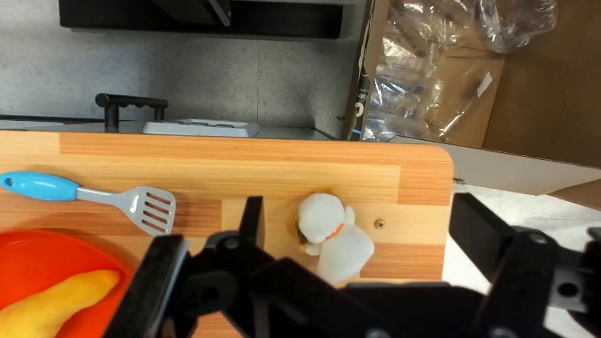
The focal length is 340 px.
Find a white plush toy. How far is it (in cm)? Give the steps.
Pixel: (341, 243)
Edges: (310, 195), (354, 275)
Size in pixels = √((354 − 310)² + (275 − 195)²) = 91 px
Real size ≈ 6.6 cm
Distance from the camera = focal length × real size / size in pixels = 340 × 6.6 / 91 = 24.7 cm
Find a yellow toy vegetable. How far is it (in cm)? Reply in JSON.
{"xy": [34, 317], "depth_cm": 23.2}
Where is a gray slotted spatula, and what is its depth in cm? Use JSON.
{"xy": [147, 203], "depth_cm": 25.5}
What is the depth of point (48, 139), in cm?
25.1
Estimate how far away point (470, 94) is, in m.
0.79
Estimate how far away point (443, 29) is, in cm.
75.1
